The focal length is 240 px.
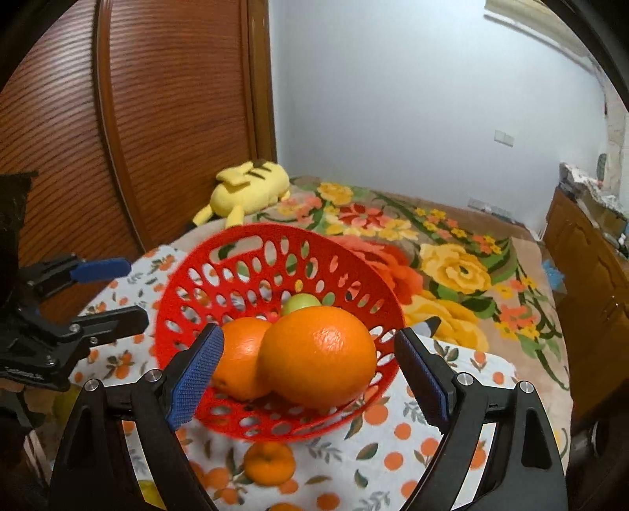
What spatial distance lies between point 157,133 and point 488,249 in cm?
138.7

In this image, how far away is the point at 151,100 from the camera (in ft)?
1.829

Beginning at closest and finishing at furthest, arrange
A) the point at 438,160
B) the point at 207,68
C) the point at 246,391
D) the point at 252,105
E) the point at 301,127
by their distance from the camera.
the point at 246,391
the point at 207,68
the point at 252,105
the point at 438,160
the point at 301,127

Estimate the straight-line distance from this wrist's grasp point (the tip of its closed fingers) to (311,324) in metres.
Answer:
0.028

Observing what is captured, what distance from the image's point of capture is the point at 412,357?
0.089 meters

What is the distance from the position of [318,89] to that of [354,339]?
2.078 m

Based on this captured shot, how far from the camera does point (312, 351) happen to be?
144mm

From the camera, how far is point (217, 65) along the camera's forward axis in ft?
2.364

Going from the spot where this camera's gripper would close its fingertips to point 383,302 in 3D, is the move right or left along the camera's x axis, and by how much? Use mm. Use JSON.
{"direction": "right", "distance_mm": 74}

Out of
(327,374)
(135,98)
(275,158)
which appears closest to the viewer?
(327,374)

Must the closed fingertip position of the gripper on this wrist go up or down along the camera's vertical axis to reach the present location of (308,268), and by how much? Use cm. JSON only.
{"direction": "up", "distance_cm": 2.5}

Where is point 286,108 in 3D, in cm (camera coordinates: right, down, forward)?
(-19.9, -135.8, 186.7)

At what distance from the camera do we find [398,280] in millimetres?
742

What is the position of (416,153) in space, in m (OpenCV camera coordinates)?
(0.836, -0.826, 1.625)

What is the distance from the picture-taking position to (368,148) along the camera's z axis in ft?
5.867

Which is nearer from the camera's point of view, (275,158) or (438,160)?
(438,160)

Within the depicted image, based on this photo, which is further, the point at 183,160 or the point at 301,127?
the point at 301,127

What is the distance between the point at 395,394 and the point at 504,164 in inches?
76.73

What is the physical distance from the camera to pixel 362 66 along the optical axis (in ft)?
4.472

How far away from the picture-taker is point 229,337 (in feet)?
0.649

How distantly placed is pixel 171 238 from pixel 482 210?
6.970 ft

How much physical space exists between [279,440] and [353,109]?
6.666ft

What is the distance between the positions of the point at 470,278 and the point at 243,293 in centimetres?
78.8

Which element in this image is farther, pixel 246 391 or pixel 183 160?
pixel 183 160

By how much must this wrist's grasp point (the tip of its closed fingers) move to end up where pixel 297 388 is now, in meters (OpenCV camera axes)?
(-0.009, 0.047, 0.013)

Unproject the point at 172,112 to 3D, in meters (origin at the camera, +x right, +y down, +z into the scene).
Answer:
(-0.496, -0.537, 0.659)

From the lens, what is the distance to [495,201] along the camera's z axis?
58.35 inches
